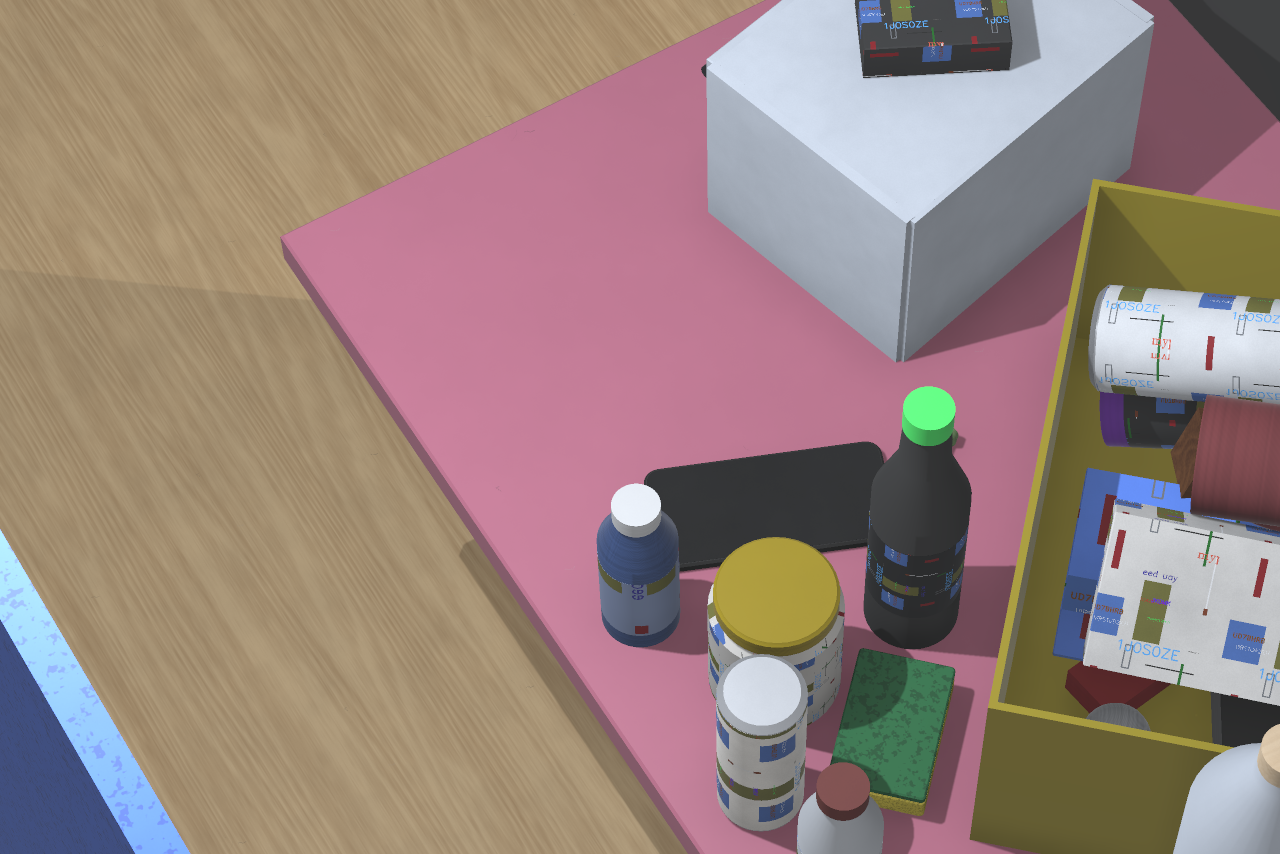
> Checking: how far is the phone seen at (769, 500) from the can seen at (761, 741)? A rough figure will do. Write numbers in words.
twenty-six centimetres
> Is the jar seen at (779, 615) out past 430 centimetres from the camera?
no
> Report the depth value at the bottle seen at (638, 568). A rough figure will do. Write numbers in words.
two hundred centimetres
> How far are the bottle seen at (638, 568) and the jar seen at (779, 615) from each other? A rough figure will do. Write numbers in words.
ten centimetres
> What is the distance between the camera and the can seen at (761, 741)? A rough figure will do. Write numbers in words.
one hundred ninety centimetres
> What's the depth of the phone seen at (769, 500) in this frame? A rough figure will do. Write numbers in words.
two hundred twelve centimetres
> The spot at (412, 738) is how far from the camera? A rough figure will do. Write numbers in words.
two hundred ninety centimetres
